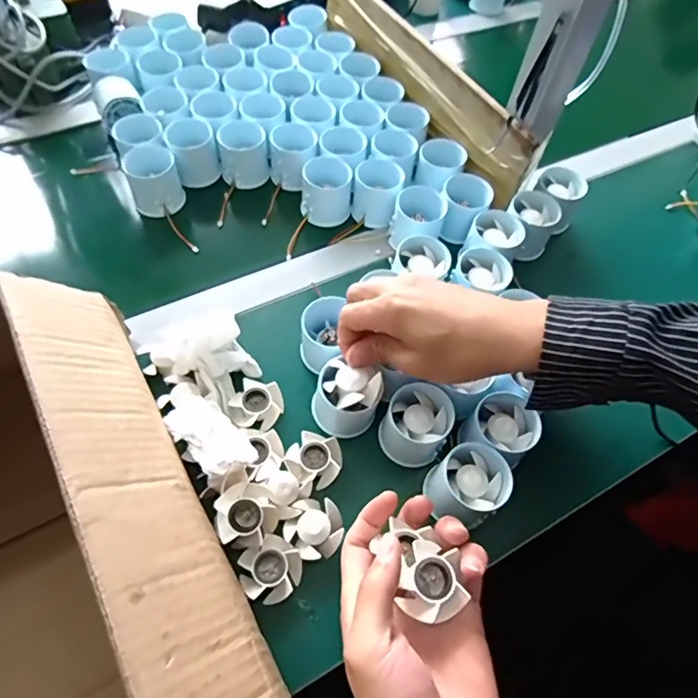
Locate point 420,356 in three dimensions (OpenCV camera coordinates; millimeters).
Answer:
(49, 5, 351)

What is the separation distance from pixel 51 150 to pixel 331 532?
66.7cm

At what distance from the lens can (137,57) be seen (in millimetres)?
627

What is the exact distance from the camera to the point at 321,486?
408 millimetres

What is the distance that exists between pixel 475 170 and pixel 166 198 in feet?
1.114

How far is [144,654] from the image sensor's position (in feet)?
0.811

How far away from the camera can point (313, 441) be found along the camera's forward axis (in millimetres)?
410

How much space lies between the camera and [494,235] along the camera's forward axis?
1.705 ft

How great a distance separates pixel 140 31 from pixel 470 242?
1.683 ft

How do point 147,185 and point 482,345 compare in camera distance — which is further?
point 147,185

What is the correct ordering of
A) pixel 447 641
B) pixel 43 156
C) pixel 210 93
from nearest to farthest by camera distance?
pixel 447 641
pixel 210 93
pixel 43 156

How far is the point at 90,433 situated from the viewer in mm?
312

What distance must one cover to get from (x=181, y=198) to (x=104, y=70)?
0.204 m

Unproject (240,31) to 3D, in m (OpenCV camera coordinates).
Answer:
(-0.143, -0.417, 0.669)

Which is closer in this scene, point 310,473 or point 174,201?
point 310,473

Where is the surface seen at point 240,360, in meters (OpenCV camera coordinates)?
(-0.095, 0.010, 0.444)

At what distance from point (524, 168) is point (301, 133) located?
249mm

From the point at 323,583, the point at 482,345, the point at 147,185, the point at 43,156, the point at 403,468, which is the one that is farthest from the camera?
the point at 43,156

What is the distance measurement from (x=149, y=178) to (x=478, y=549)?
18.33 inches

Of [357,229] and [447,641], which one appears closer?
[447,641]

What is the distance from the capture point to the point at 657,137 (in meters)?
0.694

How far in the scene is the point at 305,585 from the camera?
0.372m

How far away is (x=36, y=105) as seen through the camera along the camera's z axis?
0.626m
